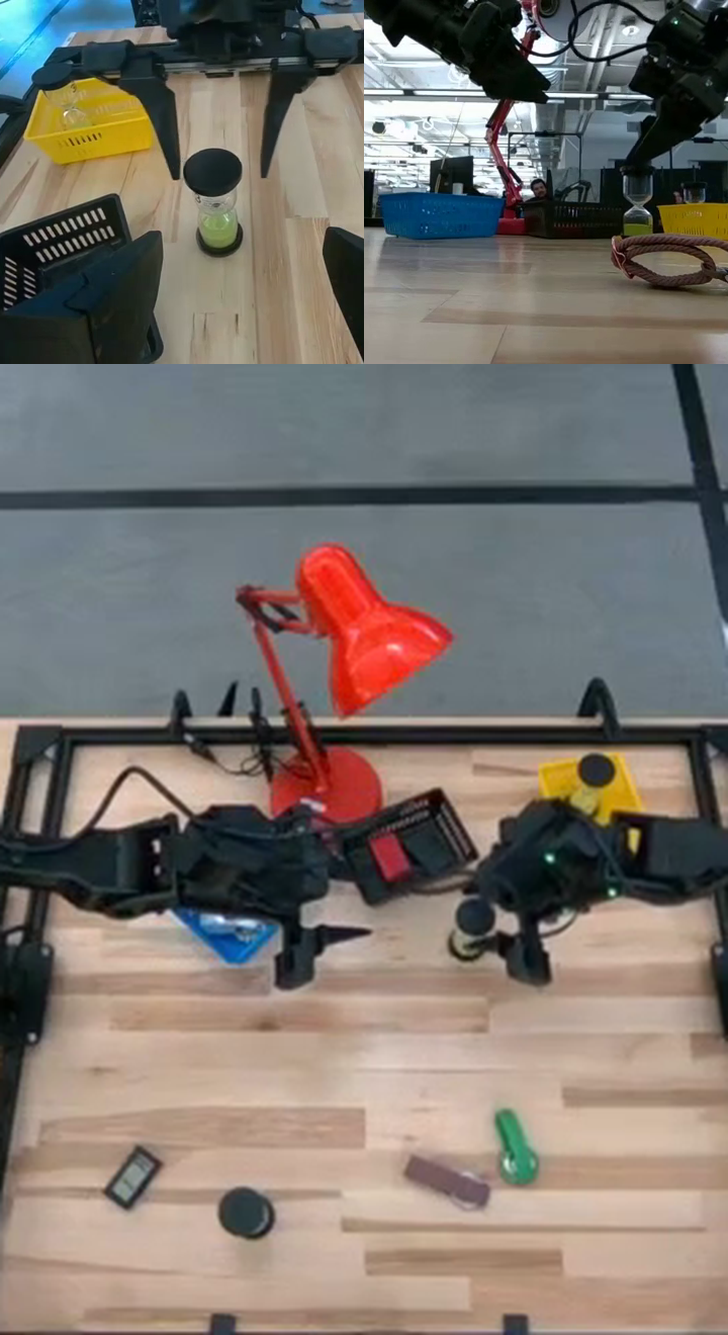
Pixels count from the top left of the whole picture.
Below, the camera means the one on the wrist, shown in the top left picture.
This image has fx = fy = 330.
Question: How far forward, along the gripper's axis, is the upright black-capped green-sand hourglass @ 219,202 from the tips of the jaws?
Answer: That'd be 0.140 m.

